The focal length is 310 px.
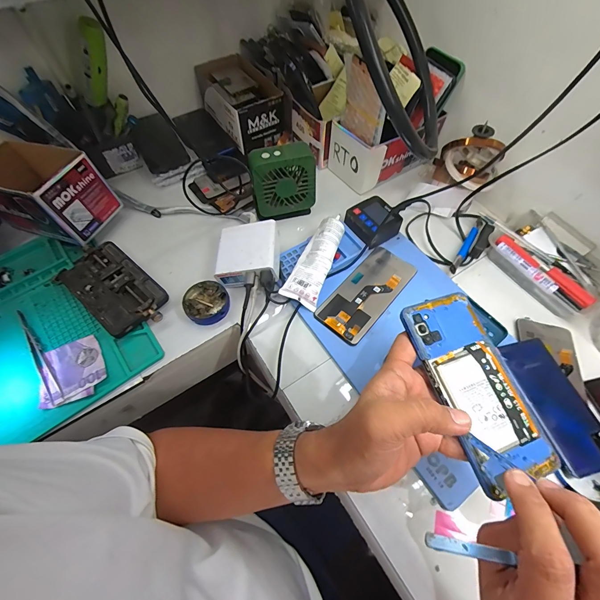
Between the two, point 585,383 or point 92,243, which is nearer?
point 585,383

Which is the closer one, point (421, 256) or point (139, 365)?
point (139, 365)

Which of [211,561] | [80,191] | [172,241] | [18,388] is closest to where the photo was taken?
[211,561]

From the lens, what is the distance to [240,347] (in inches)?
16.61

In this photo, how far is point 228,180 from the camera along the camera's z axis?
21.83 inches

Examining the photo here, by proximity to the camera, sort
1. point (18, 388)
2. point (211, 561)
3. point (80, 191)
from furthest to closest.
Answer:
point (80, 191)
point (18, 388)
point (211, 561)

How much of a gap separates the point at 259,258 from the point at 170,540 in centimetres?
31.1

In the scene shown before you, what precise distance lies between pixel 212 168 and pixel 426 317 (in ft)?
1.585

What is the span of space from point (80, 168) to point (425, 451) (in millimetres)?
524

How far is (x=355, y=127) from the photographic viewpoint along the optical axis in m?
0.491

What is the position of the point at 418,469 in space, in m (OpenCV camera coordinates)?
(0.129, 0.186, 0.340)

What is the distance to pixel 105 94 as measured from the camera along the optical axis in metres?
0.517

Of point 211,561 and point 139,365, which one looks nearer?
point 211,561

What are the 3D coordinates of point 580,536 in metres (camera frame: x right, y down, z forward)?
(0.146, 0.123, 0.162)

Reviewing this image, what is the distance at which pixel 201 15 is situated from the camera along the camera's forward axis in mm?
551

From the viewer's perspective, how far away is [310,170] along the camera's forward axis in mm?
462

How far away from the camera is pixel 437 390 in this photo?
25.9cm

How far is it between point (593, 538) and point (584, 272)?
16.75 inches

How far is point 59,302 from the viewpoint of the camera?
43.7 cm

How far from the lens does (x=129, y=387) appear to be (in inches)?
15.31

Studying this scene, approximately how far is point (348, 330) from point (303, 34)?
21.00 inches

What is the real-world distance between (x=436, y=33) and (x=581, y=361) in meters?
0.548

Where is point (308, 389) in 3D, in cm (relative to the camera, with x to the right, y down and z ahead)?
(1.0, 11.2, 38.9)
